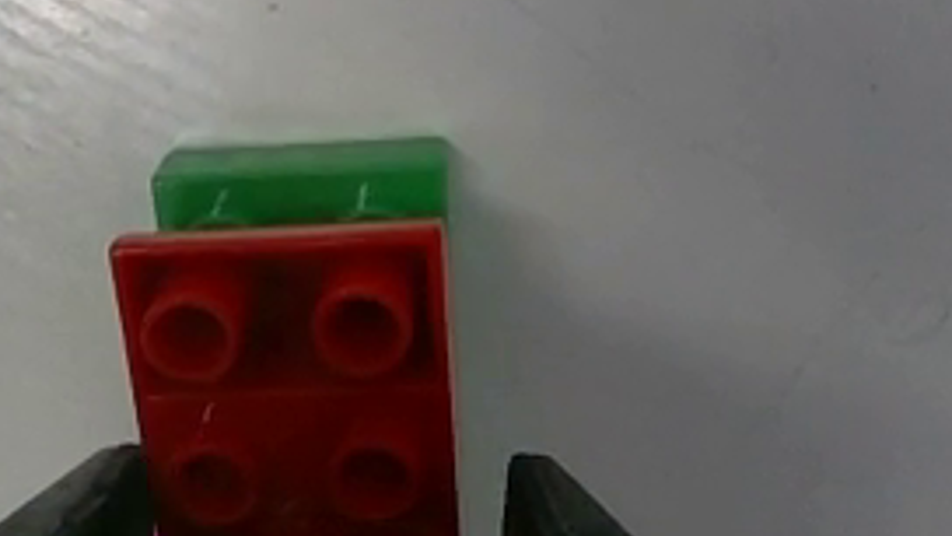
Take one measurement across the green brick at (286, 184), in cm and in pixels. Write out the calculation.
Physical size ≈ 3.1 cm
Edge pixels: (156, 191), (446, 176)
Size in the image = sqrt((446 - 156)^2 + (191 - 176)^2) = 290 px
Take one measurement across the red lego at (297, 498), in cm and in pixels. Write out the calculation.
Physical size ≈ 3.0 cm
Edge pixels: (158, 506), (451, 490)
Size in the image = sqrt((451 - 158)^2 + (506 - 490)^2) = 293 px
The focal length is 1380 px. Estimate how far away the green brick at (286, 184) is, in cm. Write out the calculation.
Distance = focal length * physical size / size in the image = 1380 * 3.1 / 290 = 14.8 cm
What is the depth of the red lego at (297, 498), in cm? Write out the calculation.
Distance = focal length * physical size / size in the image = 1380 * 3.0 / 293 = 14.1 cm
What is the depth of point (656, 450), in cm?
16.6
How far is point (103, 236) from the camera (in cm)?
15.8
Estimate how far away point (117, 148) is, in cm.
15.3
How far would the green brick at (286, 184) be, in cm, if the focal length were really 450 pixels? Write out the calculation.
Distance = focal length * physical size / size in the image = 450 * 3.1 / 290 = 4.8 cm
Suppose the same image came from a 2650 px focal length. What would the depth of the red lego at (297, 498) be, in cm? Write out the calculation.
Distance = focal length * physical size / size in the image = 2650 * 3.0 / 293 = 27.1 cm
